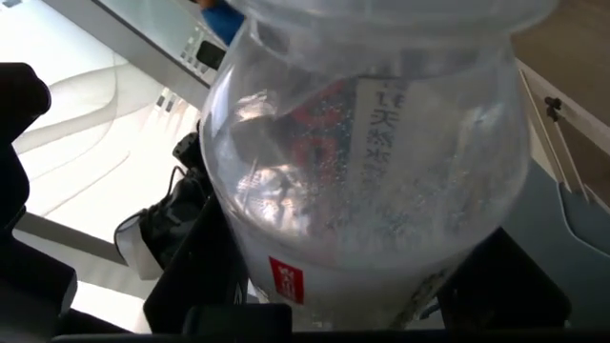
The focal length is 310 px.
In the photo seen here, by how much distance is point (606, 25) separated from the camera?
1.737 ft

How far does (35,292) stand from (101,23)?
3.983ft

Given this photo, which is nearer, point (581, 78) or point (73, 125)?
point (581, 78)

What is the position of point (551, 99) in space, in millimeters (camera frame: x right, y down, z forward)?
(429, -123, 530)

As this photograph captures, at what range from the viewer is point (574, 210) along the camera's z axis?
0.853 meters

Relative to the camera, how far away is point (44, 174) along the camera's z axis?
38.26 inches

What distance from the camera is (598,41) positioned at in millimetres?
522

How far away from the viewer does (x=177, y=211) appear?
1.529ft

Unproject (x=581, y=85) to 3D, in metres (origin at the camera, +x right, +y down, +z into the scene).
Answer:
(0.452, -0.138, 0.498)

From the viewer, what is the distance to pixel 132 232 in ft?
1.604

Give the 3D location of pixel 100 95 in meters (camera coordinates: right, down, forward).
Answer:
(-0.693, -0.256, 1.052)

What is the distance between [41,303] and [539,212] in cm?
120.4

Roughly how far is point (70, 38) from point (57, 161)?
403 mm

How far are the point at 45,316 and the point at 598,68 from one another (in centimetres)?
74.5

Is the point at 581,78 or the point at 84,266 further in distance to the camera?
the point at 84,266

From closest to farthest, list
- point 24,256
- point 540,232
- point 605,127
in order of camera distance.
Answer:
point 24,256
point 605,127
point 540,232

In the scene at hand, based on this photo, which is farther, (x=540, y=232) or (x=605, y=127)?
(x=540, y=232)

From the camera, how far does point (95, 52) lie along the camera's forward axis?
1050mm

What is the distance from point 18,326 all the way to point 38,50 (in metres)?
1.127

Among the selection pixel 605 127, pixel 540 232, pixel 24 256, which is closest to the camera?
pixel 24 256

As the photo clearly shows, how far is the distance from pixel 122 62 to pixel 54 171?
434 millimetres

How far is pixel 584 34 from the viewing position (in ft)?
1.791

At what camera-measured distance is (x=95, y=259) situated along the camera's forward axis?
3.305 ft
